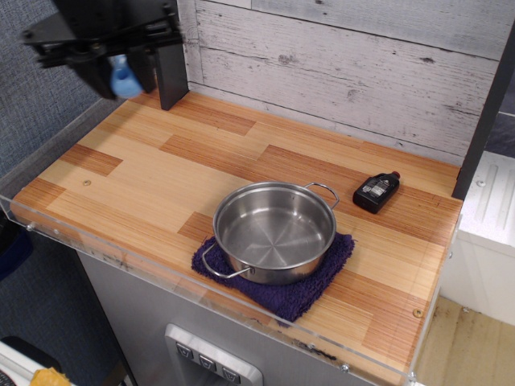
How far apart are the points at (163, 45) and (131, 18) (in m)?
0.029
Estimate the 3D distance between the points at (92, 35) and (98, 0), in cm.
2.9
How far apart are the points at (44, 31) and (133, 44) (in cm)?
5.7
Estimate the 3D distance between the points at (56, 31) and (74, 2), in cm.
3.9
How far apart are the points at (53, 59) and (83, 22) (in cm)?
5.0
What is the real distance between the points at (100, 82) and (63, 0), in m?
0.073
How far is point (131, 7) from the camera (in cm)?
31.8
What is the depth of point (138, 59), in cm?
33.2
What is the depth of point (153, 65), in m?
0.343
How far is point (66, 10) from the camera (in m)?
0.292
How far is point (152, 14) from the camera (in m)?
0.314
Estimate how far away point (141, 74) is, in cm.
34.7
